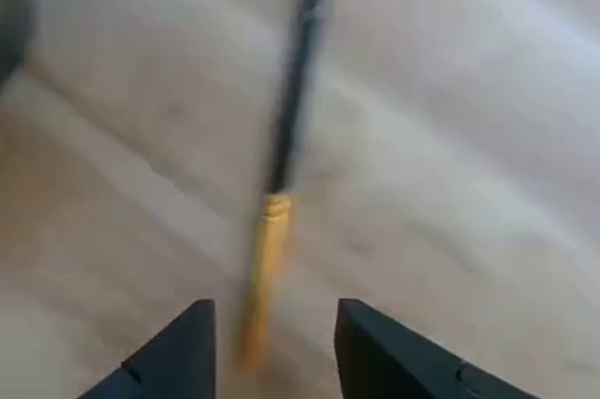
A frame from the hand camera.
Measure how far the brush at column 275, row 183 is from the gripper's fingertips. Measure in inches. Answer: roughly 1.3 inches
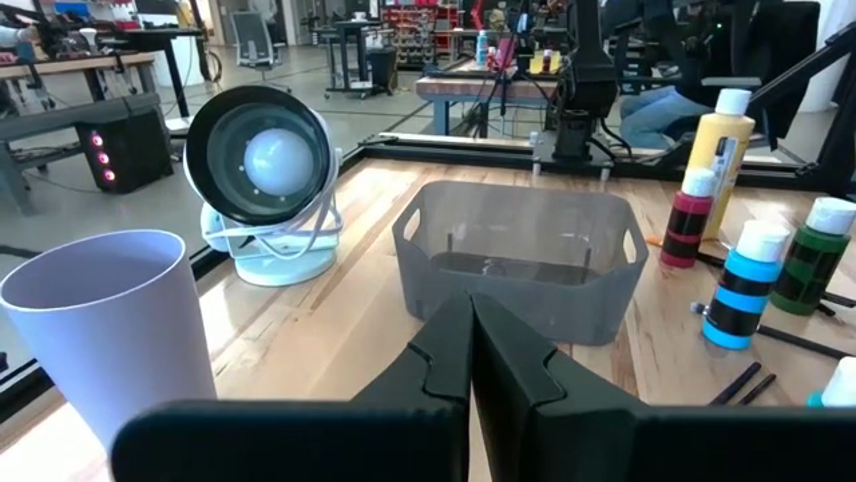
Measure how far the grey tray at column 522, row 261 is from the gripper's fingertips. Measure in inches. Answer: roughly 14.4 inches
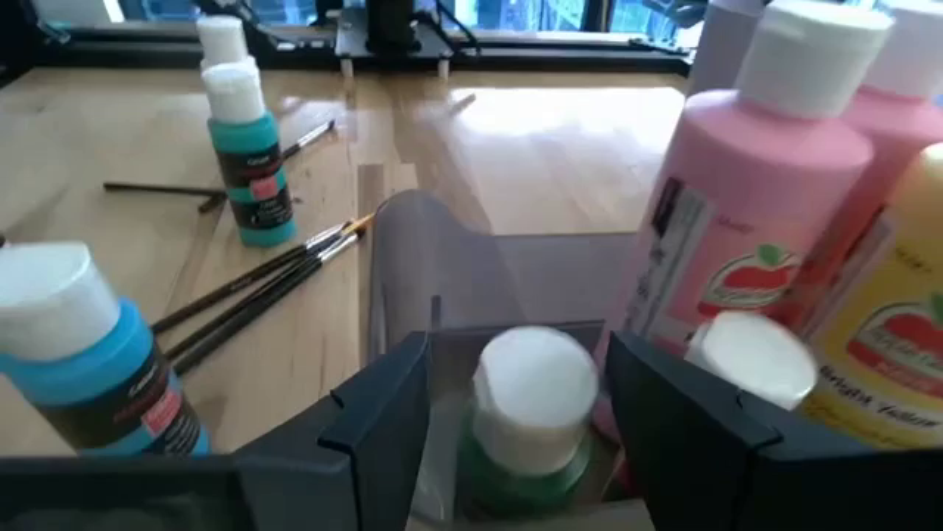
Measure how far the white cap at column 526, row 416 is from the gripper's fingertips. Measure in inches. Answer: roughly 0.6 inches
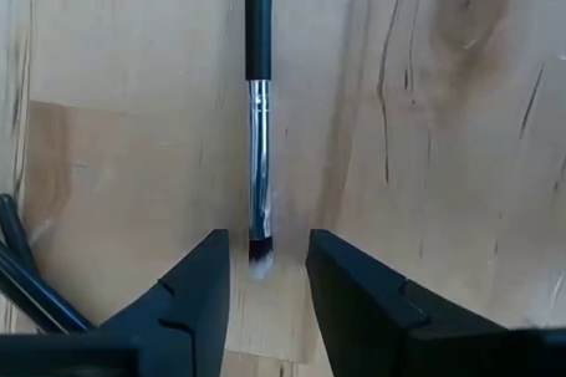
Measure how far the paintbrush at column 256, row 100 is from the gripper's fingertips. Measure in inches. Answer: roughly 1.5 inches
